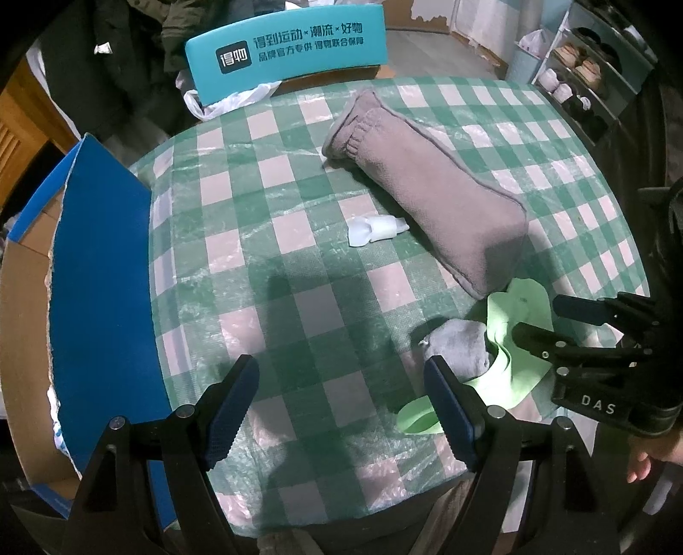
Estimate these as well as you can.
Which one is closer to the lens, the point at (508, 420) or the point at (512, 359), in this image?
The point at (508, 420)
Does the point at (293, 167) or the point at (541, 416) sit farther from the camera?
The point at (293, 167)
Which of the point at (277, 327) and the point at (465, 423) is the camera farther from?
The point at (277, 327)
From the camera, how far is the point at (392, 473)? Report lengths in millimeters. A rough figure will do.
147 mm
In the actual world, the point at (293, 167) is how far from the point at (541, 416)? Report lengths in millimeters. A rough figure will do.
307 mm
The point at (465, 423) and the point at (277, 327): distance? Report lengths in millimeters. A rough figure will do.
148 mm
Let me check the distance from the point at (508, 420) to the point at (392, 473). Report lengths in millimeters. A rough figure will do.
123 mm
